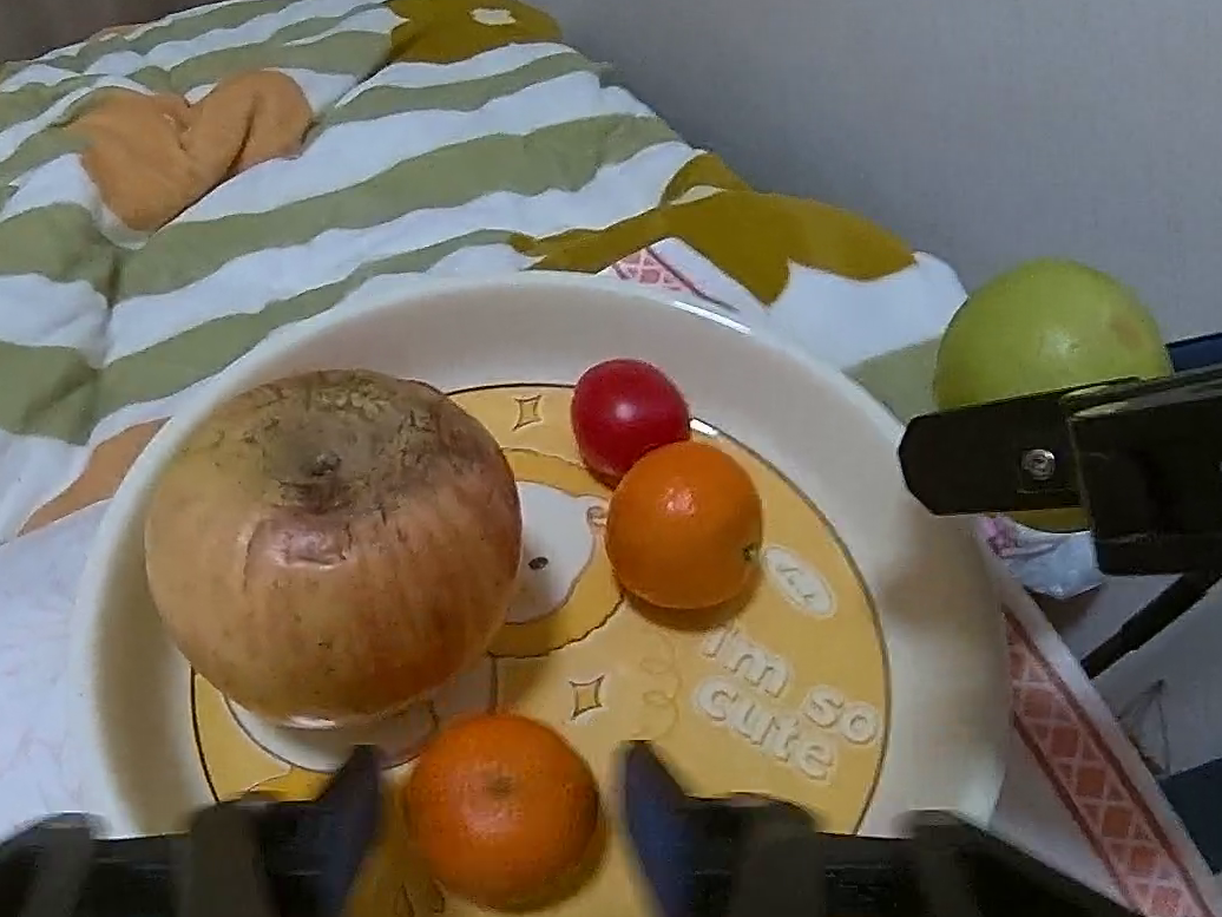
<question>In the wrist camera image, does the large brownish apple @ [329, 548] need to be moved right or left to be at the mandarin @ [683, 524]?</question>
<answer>right</answer>
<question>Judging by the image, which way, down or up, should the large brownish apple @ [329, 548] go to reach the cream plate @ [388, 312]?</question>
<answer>up</answer>
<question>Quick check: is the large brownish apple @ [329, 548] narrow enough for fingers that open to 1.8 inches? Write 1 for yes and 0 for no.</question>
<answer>0</answer>
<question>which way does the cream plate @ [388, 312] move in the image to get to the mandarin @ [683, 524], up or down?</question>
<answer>down</answer>
